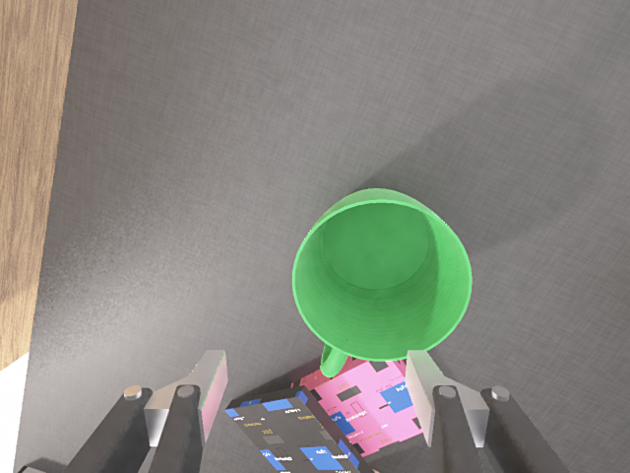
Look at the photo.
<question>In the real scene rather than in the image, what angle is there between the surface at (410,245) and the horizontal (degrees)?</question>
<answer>0°</answer>
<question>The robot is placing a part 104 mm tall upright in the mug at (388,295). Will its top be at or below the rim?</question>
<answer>nope</answer>
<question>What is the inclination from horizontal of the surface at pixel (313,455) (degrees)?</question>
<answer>20°</answer>
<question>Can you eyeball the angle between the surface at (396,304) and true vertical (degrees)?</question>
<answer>8°</answer>
